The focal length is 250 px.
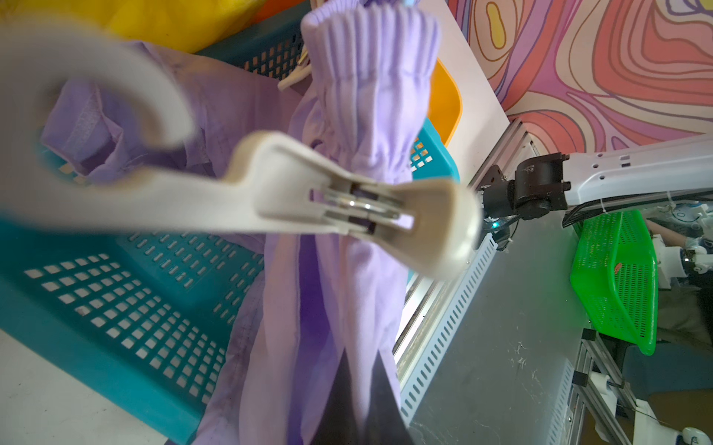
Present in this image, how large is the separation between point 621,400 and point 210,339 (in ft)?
3.41

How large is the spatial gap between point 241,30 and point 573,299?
85.8 centimetres

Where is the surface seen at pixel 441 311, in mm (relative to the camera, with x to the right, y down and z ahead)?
(140, 145, 418)

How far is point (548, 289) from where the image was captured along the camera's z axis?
0.59 meters

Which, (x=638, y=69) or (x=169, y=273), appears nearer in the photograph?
(x=169, y=273)

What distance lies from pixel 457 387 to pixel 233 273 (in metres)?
0.39

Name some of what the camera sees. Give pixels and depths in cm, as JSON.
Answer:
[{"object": "lilac fabric shorts", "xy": [367, 115], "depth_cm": 6.8}]

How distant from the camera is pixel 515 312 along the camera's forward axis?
0.52 meters

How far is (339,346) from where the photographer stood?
0.09 meters

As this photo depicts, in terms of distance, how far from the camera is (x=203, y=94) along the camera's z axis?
7.19 inches

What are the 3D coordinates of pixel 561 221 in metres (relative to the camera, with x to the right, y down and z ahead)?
(0.554, 0.006, 0.677)

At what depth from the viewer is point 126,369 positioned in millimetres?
152

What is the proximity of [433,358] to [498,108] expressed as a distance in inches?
22.04

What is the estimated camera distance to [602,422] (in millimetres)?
616

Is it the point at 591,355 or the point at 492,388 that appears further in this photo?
the point at 591,355

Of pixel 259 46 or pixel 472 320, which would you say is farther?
pixel 472 320

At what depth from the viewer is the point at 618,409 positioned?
0.68m

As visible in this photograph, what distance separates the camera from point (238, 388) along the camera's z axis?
0.600 ft
